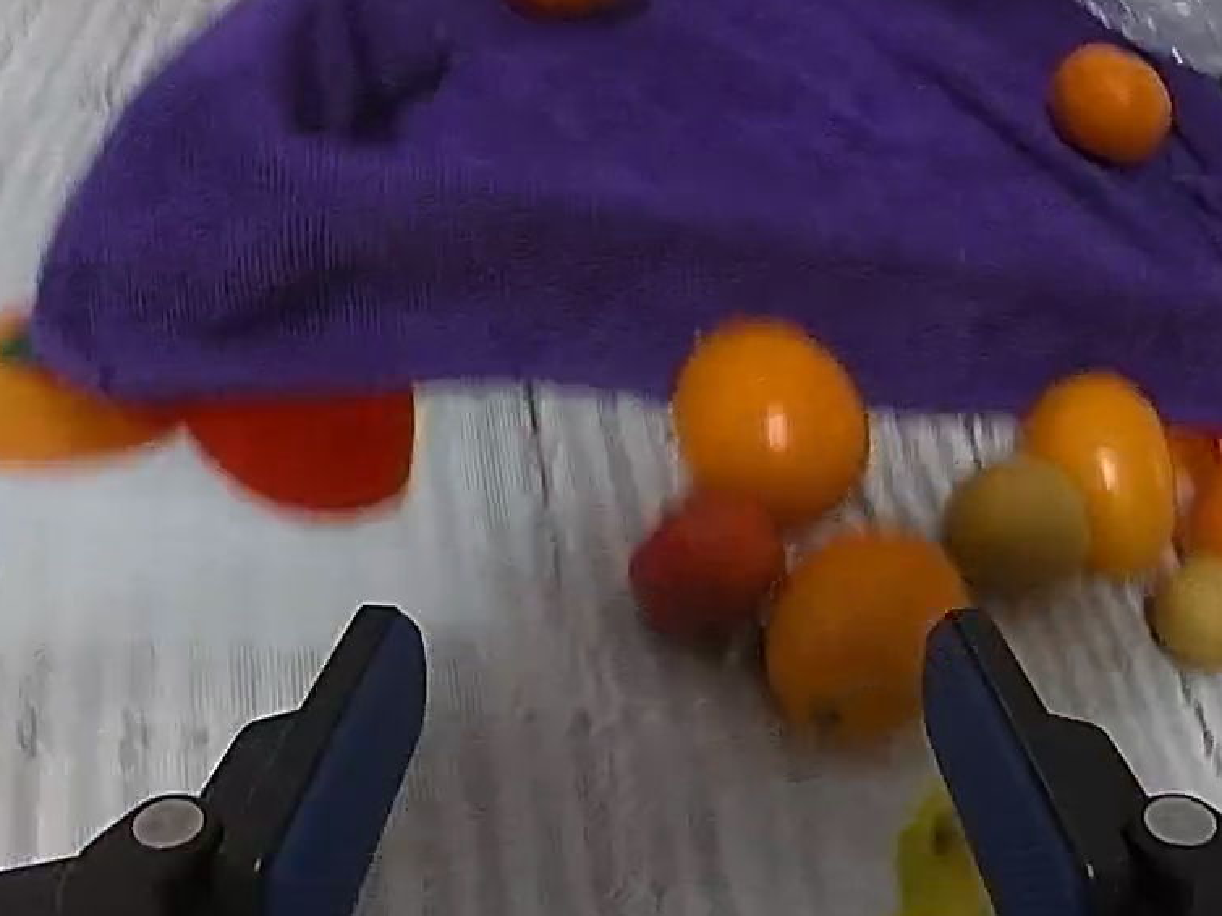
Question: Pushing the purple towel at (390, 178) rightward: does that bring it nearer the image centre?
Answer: yes

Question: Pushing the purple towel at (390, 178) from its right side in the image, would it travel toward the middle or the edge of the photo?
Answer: the edge

